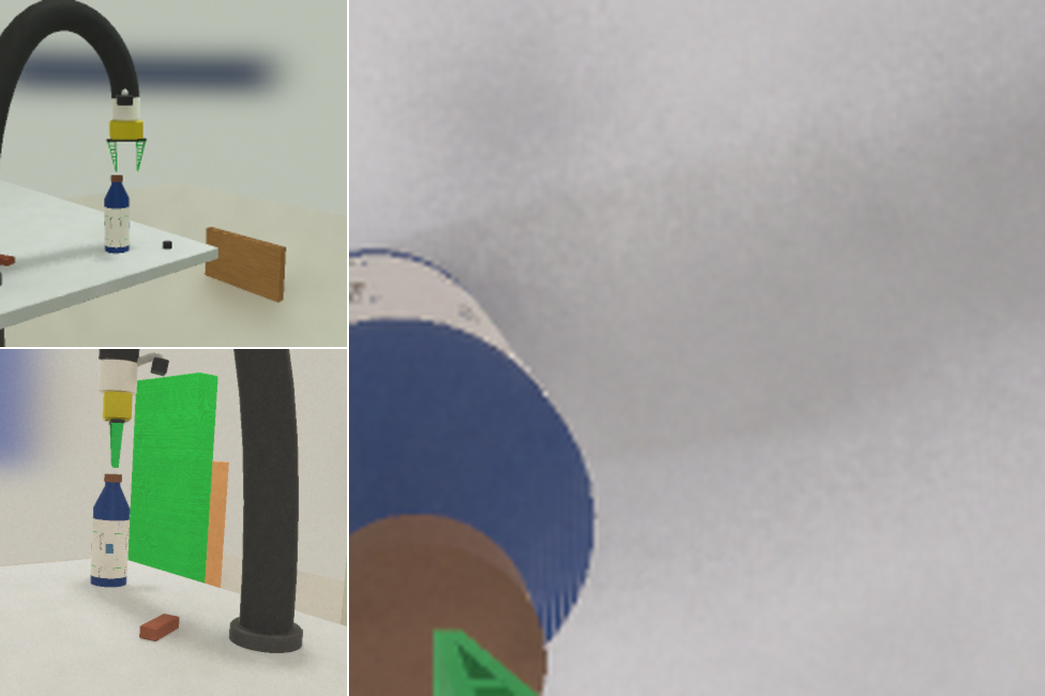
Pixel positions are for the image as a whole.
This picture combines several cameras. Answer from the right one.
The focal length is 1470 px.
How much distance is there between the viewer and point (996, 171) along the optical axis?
38.5 centimetres

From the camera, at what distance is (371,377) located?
217 mm

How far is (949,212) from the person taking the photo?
384 mm

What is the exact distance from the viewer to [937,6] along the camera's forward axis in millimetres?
374

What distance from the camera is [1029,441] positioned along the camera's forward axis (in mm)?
399

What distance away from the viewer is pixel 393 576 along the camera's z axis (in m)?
0.174

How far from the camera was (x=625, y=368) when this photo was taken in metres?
0.371
